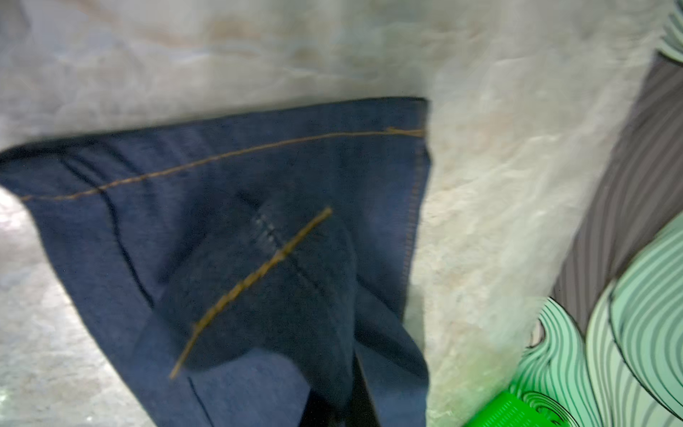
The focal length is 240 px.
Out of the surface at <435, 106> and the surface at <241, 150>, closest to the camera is the surface at <241, 150>.
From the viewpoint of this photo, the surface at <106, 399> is 11.1 centimetres away.
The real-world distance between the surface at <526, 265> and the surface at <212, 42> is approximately 37.3 centimetres.
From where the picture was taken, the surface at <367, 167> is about 13.2 centimetres away.
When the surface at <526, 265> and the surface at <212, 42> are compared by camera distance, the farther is the surface at <526, 265>.
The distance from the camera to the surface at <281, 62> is 9.7 centimetres.
